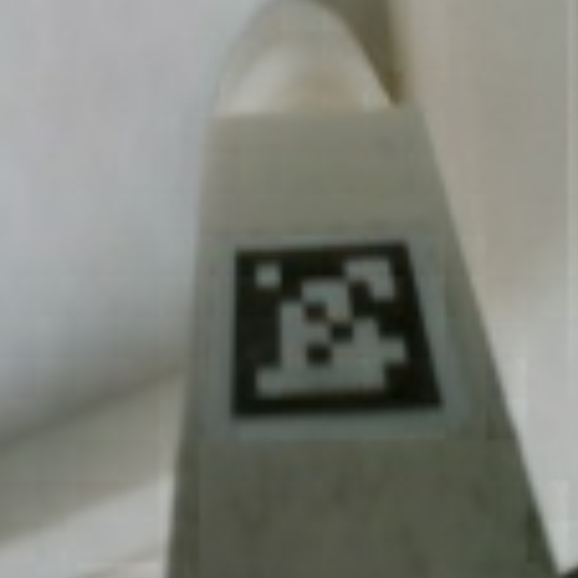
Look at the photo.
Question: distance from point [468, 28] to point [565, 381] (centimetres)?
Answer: Roughly 3.9 cm

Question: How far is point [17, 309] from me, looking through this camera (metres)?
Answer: Roughly 0.155 m

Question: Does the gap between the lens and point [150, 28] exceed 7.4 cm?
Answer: Yes

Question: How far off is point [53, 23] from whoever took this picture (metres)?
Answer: Roughly 0.146 m

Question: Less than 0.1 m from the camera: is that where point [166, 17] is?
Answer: No

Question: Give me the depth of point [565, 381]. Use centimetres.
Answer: Roughly 13.7 cm

